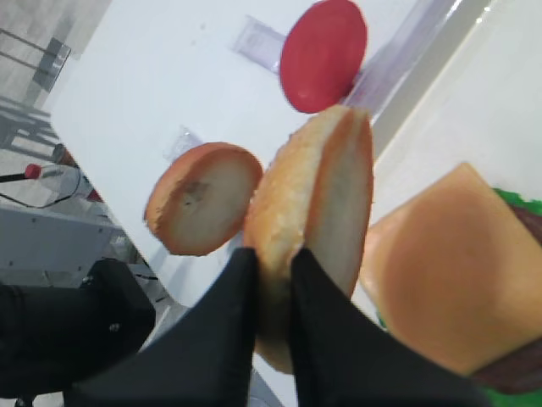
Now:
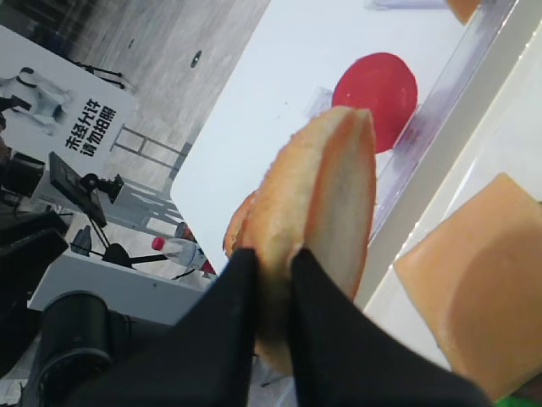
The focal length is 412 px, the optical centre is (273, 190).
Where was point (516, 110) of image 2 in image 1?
[465, 82]
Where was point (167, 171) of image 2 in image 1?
[30, 72]
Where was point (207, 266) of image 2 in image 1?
[95, 195]
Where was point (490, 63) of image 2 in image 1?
[448, 27]
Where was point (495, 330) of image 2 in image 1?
[452, 324]
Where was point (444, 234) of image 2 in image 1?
[402, 221]
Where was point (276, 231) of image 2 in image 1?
moved
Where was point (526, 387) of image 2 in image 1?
[475, 377]
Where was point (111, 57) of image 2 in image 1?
out of view
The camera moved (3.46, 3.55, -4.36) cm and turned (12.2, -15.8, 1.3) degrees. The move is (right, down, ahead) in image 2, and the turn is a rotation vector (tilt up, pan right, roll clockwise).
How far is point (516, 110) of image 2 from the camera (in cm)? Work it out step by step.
Match in image 1: (465, 82)
Lens distortion: small
Without the rotation = (465, 82) rotated by (-12.2, 15.8, -1.3) degrees = (615, 155)
Shift in x = 615 - 516 = 99 px
Pixels from centre = 615 - 273 = 342 px
Depth = (focal length * move right - pixels from centre * move ahead) / shift = (412 * 3.46 - 342 * (-4.36)) / 99 = (1425.52 - (-1491.12)) / 99 = 2916.64 / 99 = 29.5 cm
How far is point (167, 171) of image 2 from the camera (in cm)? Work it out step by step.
Match in image 1: (30, 72)
Lens distortion: small
Without the rotation = (30, 72) rotated by (-12.2, 15.8, -1.3) degrees = (169, 174)
Shift in y = 174 - 171 = 3 px, too small to triangulate
Depth by eye ~ 310.8 cm
